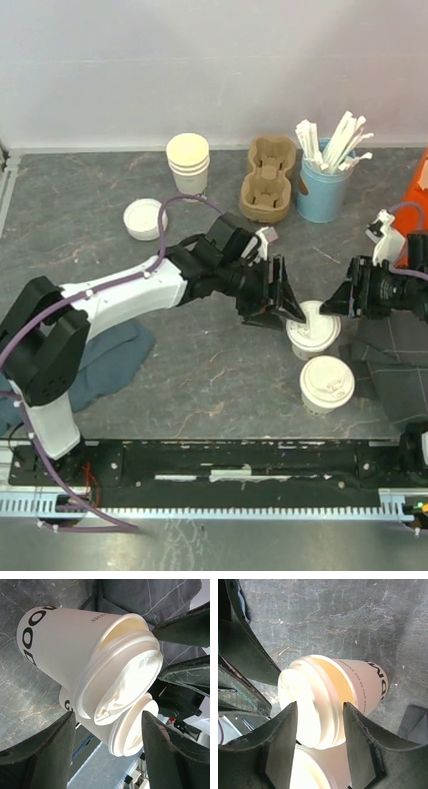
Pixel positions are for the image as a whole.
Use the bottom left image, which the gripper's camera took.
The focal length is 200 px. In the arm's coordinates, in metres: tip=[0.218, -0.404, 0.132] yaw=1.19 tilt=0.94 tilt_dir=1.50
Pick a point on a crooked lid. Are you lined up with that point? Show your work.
Crooked lid: at (123, 686)
Spot straight below the gripper: (17, 665)
Error right in the picture ≈ 0.014 m
Error up in the picture ≈ 0.020 m (measured parallel to the ground, though from here the point appears below the landing spot)
Picture right, in the arm's axes = (cos(yaw), sin(yaw)) = (cos(1.19), sin(1.19)) = (0.372, 0.928)
Picture up, in the arm's axes = (-sin(yaw), cos(yaw)) = (-0.928, 0.372)
Move = error right · picture right + error up · picture up = 0.014 · (0.372, 0.928) + 0.020 · (-0.928, 0.372) = (-0.013, 0.020) m
Goal = tip + move = (0.218, -0.404) + (-0.013, 0.020) = (0.205, -0.384) m
Distance to move = √((-0.013)² + 0.020²) = 0.024 m
Lined up (within 0.02 m)? 0.024 ≥ 0.02, so no
